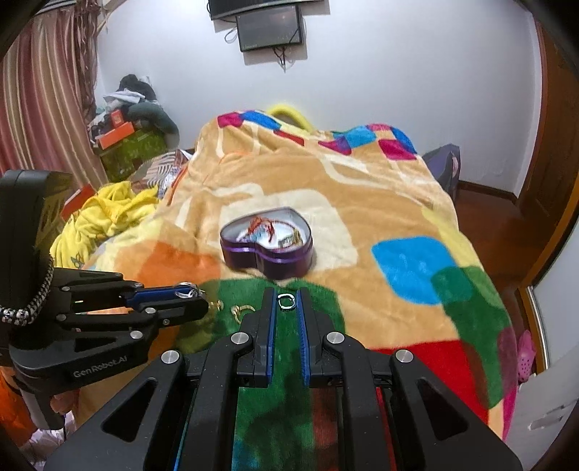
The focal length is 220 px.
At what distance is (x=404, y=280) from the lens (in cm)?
19.4

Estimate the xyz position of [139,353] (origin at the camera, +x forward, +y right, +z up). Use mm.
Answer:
(86, -73, -58)

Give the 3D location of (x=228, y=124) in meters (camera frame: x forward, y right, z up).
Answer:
(0.628, -0.170, 0.365)

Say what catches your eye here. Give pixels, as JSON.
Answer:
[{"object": "ring", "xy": [287, 301]}]

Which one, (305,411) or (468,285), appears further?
(468,285)

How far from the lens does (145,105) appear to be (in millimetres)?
1210

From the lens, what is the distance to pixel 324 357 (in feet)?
0.23

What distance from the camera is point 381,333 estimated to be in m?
0.15

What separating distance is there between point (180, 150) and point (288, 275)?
1078 millimetres

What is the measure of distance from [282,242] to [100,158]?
1.91m

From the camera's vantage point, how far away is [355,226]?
0.884 ft

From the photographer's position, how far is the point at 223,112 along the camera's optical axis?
1.38 metres

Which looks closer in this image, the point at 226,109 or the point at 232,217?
the point at 232,217

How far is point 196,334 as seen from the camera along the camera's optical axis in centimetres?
17.5

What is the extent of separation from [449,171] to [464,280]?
1.23 meters

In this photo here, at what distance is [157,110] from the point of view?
1.29 meters

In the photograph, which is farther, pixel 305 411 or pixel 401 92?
pixel 401 92

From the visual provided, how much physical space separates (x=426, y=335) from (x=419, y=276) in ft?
0.23
